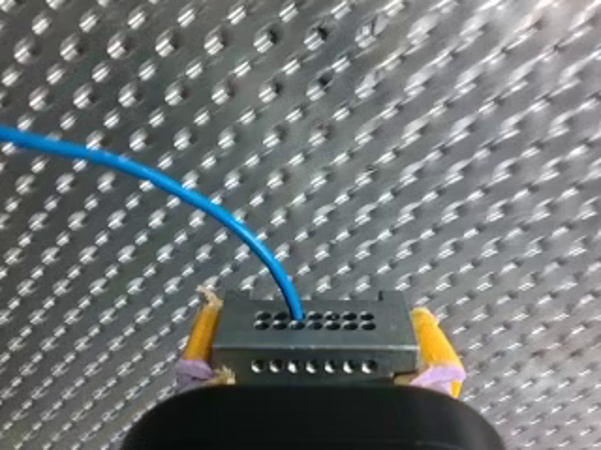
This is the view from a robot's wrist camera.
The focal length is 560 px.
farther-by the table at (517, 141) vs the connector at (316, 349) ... 13.1 cm
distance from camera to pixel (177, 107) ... 24.5 cm
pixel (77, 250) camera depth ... 28.9 cm
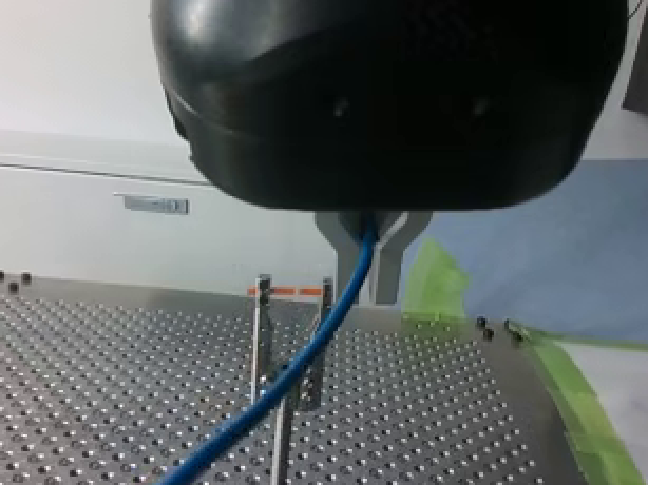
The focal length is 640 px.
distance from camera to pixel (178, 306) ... 66.6 cm
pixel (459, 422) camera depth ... 49.5 cm
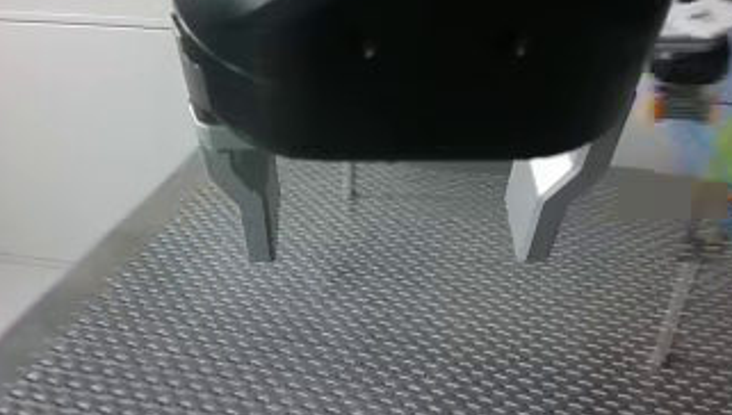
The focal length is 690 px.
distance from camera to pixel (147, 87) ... 156.9 cm
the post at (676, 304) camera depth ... 59.3 cm
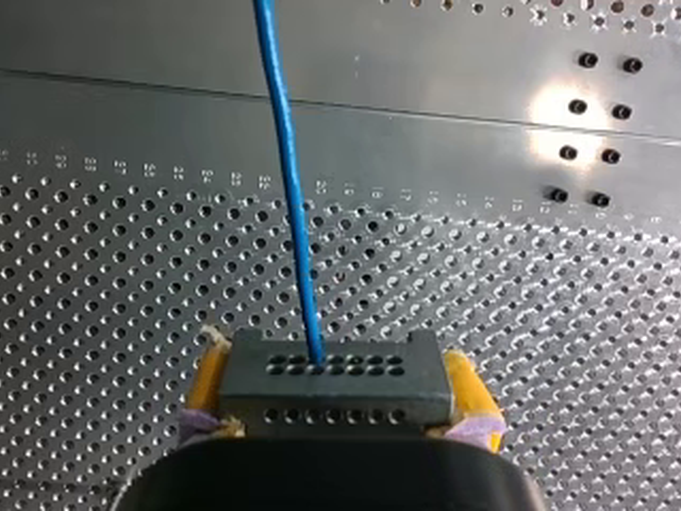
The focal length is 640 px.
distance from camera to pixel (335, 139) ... 44.1 cm
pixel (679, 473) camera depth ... 52.6 cm
